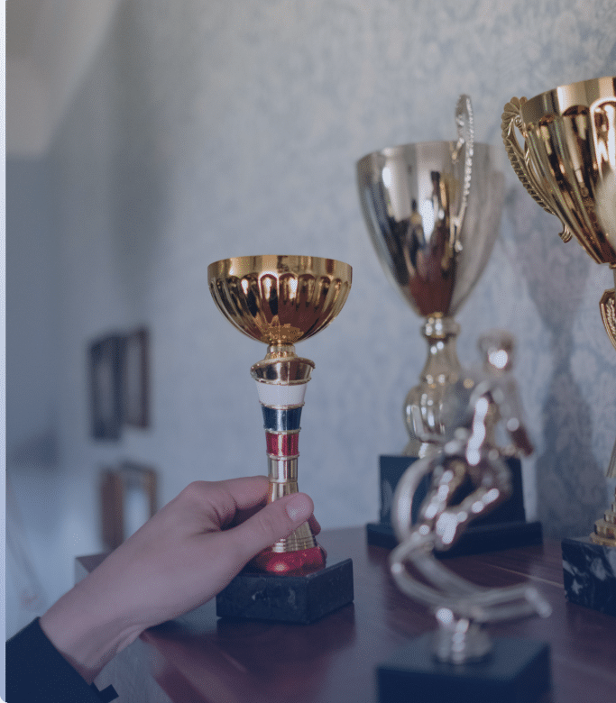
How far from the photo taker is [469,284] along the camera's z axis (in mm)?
772

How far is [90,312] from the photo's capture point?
2828 millimetres

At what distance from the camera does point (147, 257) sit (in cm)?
217

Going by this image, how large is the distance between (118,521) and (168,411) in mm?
748

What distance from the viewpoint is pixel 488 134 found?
34.9 inches

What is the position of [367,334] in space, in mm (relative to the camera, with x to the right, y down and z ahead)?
(105, -29, 1183)

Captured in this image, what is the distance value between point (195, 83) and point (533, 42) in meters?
1.15

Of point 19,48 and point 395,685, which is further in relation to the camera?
point 19,48

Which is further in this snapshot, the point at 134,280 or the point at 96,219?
the point at 96,219

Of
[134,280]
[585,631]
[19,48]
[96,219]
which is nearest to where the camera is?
[585,631]

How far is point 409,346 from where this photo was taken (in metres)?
1.07

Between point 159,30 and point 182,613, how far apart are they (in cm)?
194

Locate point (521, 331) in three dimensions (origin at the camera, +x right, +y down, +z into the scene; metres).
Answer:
(0.27, -0.03, 0.84)

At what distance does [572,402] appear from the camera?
0.77 metres

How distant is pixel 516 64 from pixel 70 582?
2.95 meters

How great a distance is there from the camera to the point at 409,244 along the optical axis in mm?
760

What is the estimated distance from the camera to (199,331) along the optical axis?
5.75 feet

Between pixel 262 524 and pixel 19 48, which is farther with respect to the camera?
pixel 19 48

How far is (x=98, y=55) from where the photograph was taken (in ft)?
8.70

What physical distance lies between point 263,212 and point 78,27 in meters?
1.99

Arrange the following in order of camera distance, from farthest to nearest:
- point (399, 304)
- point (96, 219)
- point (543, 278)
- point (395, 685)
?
point (96, 219), point (399, 304), point (543, 278), point (395, 685)

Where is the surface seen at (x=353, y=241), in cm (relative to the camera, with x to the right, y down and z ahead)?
(8, -20, 121)

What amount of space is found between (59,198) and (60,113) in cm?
41
